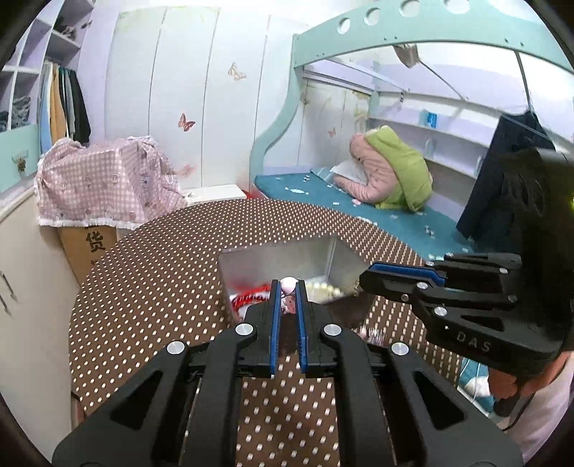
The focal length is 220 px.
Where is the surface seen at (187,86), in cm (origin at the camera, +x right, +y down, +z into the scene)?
(-67.5, -98.8, 115.0)

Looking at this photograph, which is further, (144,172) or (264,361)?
(144,172)

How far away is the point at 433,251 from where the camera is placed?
92.5 cm

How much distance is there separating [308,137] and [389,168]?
76.7cm

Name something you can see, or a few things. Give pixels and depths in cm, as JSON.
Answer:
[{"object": "pink bead earring", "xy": [288, 286], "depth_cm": 12.8}, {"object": "dotted tablecloth", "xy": [161, 287], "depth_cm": 24.6}, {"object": "metal tin", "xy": [287, 257], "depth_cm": 24.9}]

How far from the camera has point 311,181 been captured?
1692mm

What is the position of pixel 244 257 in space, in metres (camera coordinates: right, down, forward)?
(-0.044, 0.028, 0.227)

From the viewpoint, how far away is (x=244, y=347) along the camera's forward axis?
0.07 m

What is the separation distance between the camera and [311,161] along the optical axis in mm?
1844

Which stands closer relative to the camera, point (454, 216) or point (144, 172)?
point (144, 172)

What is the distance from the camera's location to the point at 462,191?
121.0cm

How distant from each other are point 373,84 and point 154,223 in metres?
2.18

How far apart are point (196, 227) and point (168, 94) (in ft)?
4.34

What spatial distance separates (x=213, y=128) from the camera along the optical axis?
1.39m

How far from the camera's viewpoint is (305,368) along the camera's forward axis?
0.07 meters

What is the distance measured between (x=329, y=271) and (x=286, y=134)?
1.58m

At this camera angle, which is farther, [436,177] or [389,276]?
[436,177]

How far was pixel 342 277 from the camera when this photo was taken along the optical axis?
26.2 cm
